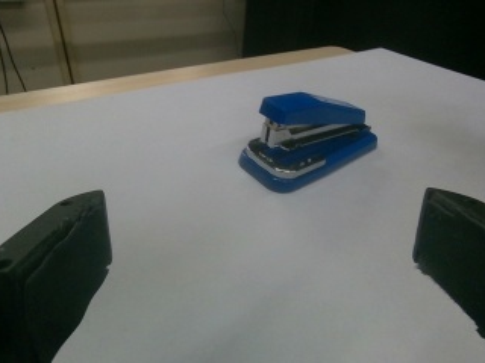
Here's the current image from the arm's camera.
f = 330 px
[INFO] the stapler at (309, 139) aperture needed: 7.2 cm.
[INFO] length of the stapler at (309, 139): 10.9 cm.
[INFO] the stapler at (309, 139) camera range: 26.1 cm.
